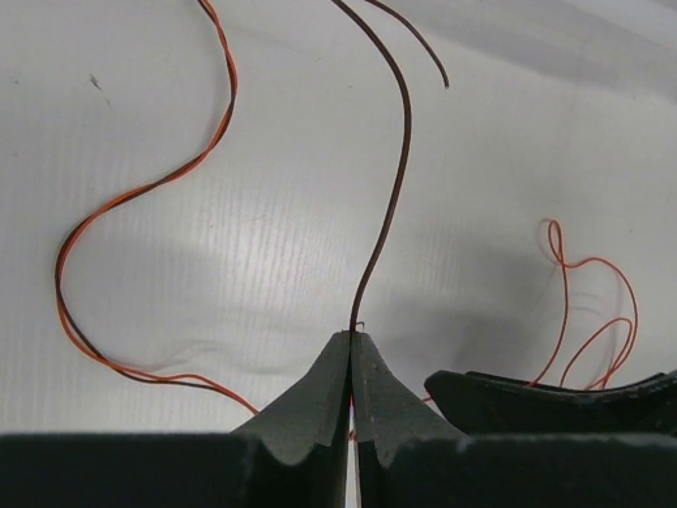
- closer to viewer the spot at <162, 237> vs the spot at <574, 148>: the spot at <162, 237>
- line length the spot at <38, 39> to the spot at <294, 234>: 15.5 cm
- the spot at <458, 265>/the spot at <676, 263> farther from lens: the spot at <676, 263>
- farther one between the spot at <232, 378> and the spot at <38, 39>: the spot at <232, 378>
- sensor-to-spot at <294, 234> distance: 29.7 cm
